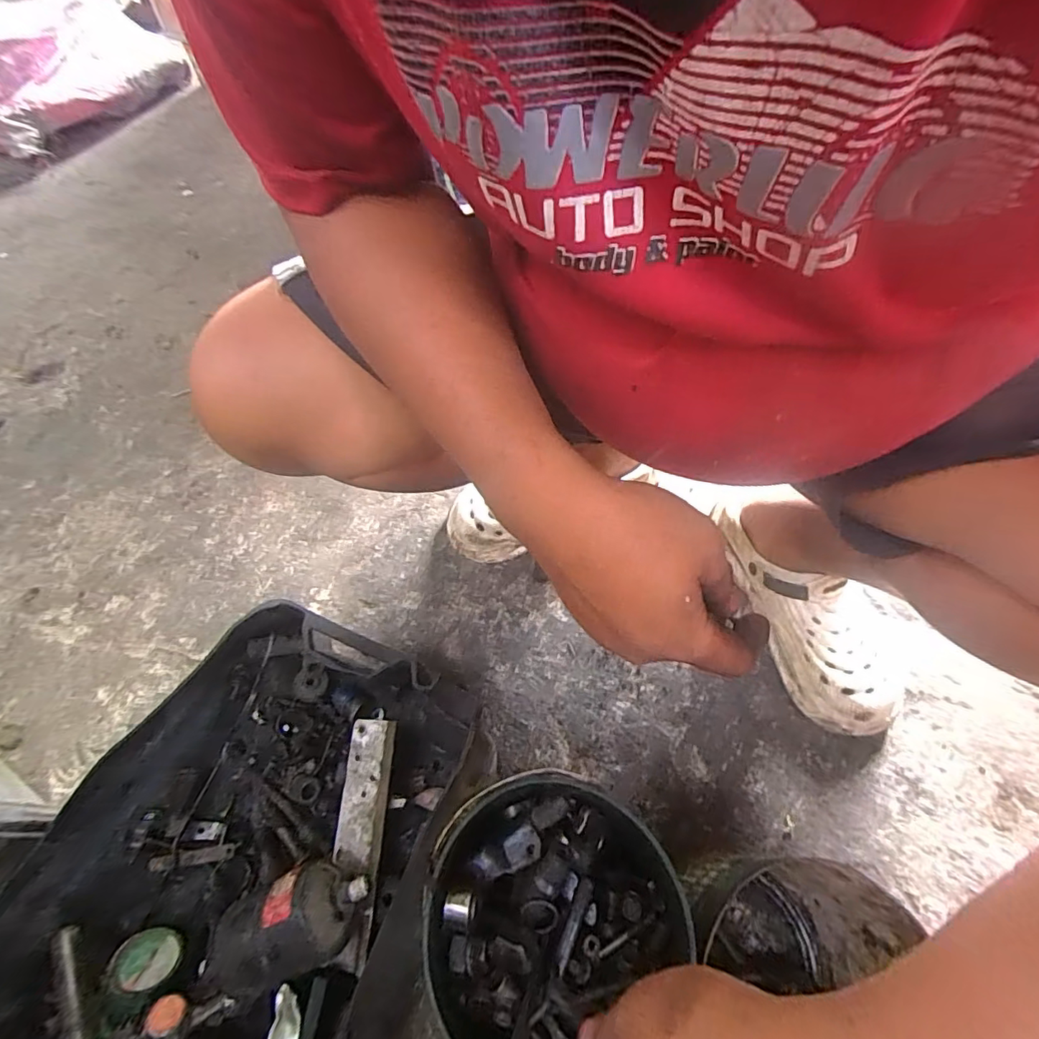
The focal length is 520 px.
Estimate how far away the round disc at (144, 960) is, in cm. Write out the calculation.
Edges: (111, 989), (180, 935)
True size ≈ 7.5 cm
Size in the image = √((180 − 111)² + (989 − 935)²) = 88 px
Depth = focal length × true size / size in the image = 520 × 7.5 / 88 = 44.3 cm
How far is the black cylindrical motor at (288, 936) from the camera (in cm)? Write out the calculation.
Edges: (200, 984), (352, 900)
True size ≈ 14.8 cm
Size in the image = √((352 − 200)² + (984 − 900)²) = 174 px
Depth = focal length × true size / size in the image = 520 × 14.8 / 174 = 44.2 cm
